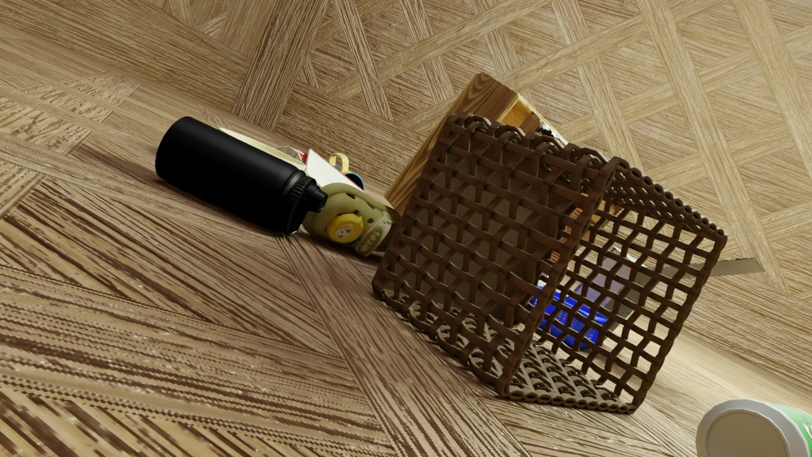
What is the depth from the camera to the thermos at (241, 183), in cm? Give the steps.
Edge pixels: (163, 137), (319, 211)
Actual size parallel to the image plane ≈ 21.4 cm
Size in the image = √((319 - 163)² + (211 - 137)²) = 173 px
Focal length ≈ 580 px
Distance from the camera = focal length · actual size / size in the image = 580 · 21.4 / 173 = 71.7 cm
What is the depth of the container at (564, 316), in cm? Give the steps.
Edge pixels: (530, 299), (597, 337)
Actual size parallel to the image plane ≈ 12.3 cm
Size in the image = √((597 - 530)² + (337 - 299)²) = 77 px
Distance from the camera = focal length · actual size / size in the image = 580 · 12.3 / 77 = 92.6 cm
